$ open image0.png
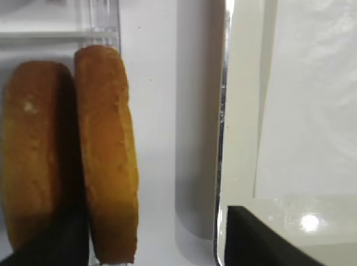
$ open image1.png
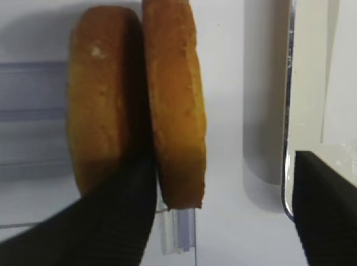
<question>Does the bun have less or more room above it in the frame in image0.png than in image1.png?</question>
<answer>more</answer>
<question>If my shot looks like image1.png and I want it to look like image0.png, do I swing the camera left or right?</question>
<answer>right</answer>
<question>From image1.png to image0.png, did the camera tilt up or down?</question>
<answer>up</answer>
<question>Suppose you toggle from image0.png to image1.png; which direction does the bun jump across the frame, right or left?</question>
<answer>right</answer>
